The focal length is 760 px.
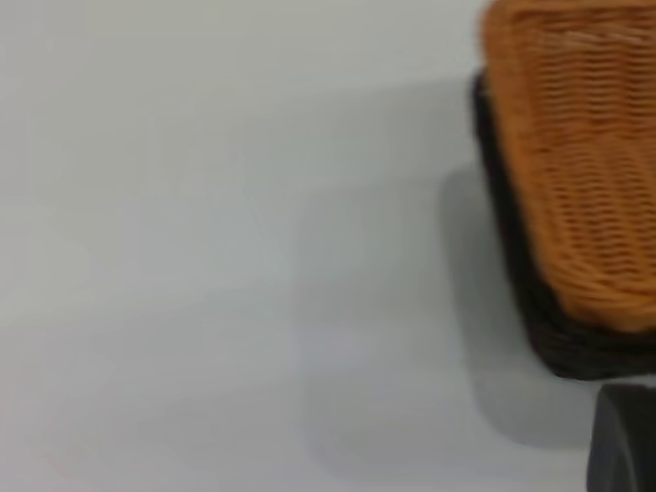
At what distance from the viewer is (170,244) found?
502 millimetres

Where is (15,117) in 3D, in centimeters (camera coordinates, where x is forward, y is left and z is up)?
(57.2, 22.7, 9.4)

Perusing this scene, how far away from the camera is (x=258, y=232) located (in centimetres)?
50.4

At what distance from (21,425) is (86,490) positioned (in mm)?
56

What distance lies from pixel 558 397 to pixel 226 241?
23.0cm

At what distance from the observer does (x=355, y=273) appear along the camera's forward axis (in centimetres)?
48.3

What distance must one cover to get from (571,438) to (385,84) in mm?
297

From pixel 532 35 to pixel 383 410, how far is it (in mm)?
231

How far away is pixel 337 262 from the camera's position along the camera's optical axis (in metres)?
0.488

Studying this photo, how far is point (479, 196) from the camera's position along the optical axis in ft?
1.687

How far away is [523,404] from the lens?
42.7 centimetres

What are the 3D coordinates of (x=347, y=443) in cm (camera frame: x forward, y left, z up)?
(41.9, -1.1, -11.0)

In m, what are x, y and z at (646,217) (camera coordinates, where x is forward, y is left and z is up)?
(0.453, -0.192, 0.017)

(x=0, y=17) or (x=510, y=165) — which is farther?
(x=0, y=17)

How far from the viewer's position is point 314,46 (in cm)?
60.7

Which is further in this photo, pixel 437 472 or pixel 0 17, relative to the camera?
pixel 0 17

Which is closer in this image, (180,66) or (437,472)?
(437,472)

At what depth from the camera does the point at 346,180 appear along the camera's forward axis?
527mm

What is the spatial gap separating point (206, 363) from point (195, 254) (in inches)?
3.15

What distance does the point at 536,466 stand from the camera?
407mm

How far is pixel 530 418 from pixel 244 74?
0.334m
